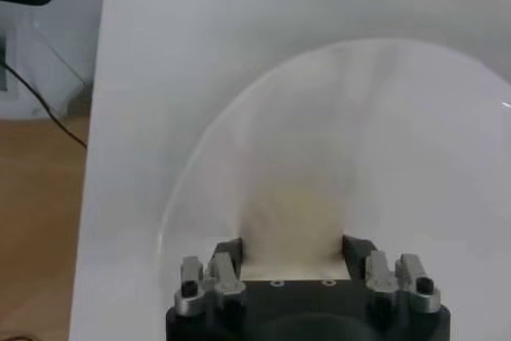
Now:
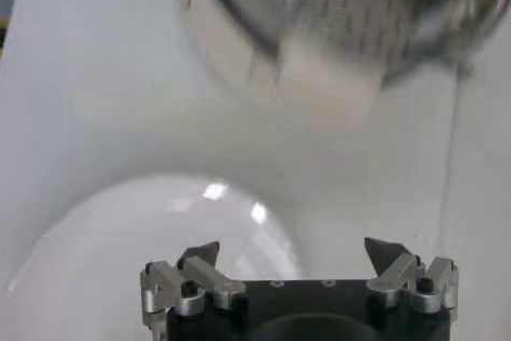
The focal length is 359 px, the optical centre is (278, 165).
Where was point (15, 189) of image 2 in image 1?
[154, 77]
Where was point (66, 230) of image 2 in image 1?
[231, 134]
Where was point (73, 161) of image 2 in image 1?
[228, 32]
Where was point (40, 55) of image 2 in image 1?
out of view
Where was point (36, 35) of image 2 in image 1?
out of view
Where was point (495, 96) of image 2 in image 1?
out of view
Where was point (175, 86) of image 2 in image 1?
out of view
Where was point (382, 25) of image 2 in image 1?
out of view
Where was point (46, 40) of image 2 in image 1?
out of view
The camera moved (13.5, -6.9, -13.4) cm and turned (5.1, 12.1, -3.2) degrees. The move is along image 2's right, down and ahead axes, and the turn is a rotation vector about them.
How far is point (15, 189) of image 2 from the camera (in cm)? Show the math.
Match in image 1: (154, 77)
Lens distortion: small
Corrected for the turn = (154, 77) rotated by (-5.1, -12.1, 3.2) degrees = (69, 94)
Shift in y = 94 - 189 = -95 px
Pixels from centre = 94 - 165 = -71 px
Depth = (focal length × move down - pixels from centre × move ahead) / shift = (359 × (-6.9) - (-71) × (-13.4)) / (-95) = (-2477.1 - 951.4) / (-95) = -3428.5 / (-95) = 36.1 cm
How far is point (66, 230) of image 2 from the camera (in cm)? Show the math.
Match in image 1: (231, 134)
Lens distortion: small
Corrected for the turn = (231, 134) rotated by (-5.1, -12.1, 3.2) degrees = (152, 160)
Shift in x = 152 - 66 = 86 px
Pixels from centre = 152 - 278 = -126 px
Depth = (focal length × move right - pixels from centre × move ahead) / shift = (359 × 13.5 - (-126) × (-13.4)) / 86 = (4846.5 - 1688.4) / 86 = 3158.1 / 86 = 36.7 cm
